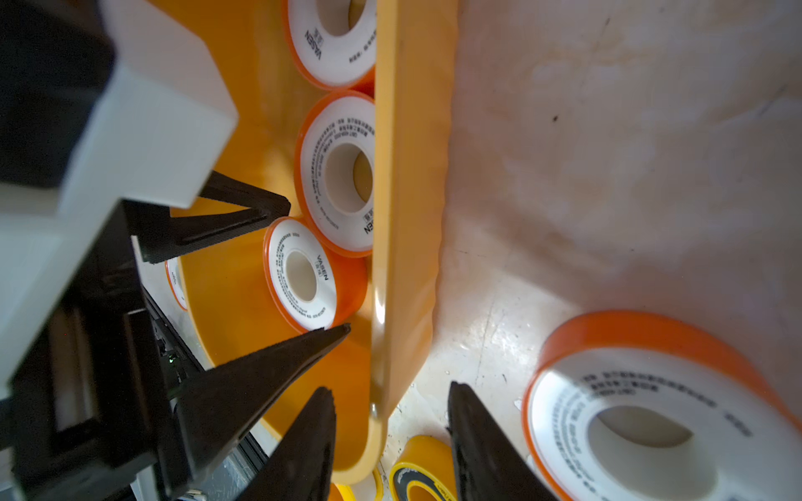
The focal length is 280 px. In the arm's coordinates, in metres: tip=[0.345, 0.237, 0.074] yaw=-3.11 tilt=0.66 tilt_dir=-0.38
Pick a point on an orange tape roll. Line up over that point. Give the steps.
Orange tape roll: at (315, 280)
Going straight down, the gripper lands at: (398, 396)
Error right in the picture ≈ -0.085 m
Error up in the picture ≈ 0.012 m
Picture right, in the arm's axes = (cos(yaw), sin(yaw)) = (cos(-3.11), sin(-3.11)) = (-1.000, -0.032)
Picture up, in the arm's axes = (-sin(yaw), cos(yaw)) = (0.032, -1.000)
Move = error right · picture right + error up · picture up = -0.085 · (-1.000, -0.032) + 0.012 · (0.032, -1.000) = (0.085, -0.009) m
Target = tip + move = (0.345, 0.237) + (0.085, -0.009) = (0.430, 0.228) m
Distance to move = √(0.085² + (-0.009)²) = 0.085 m
Lined up to begin with (within 0.02 m)? 0.085 ≥ 0.02, so no
